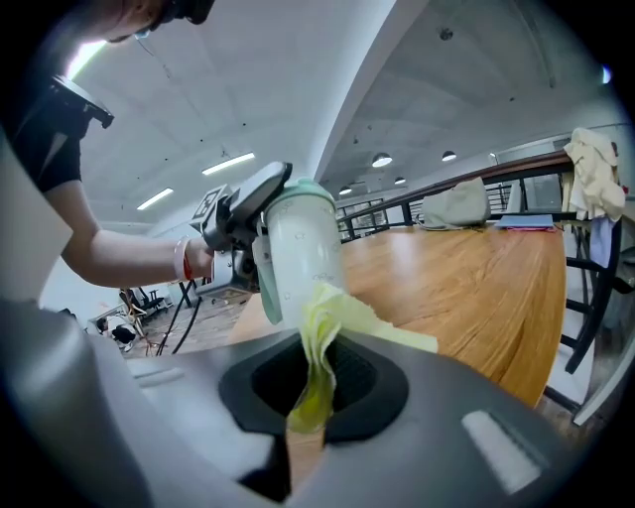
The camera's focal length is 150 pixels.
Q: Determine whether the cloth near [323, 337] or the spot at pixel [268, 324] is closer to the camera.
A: the cloth near [323, 337]
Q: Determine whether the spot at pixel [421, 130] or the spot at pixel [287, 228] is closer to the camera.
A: the spot at pixel [287, 228]
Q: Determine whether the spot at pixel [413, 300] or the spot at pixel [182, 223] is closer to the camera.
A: the spot at pixel [413, 300]
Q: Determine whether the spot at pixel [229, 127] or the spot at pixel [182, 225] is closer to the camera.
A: the spot at pixel [229, 127]
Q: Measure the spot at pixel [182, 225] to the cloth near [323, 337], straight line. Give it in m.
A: approximately 5.37 metres
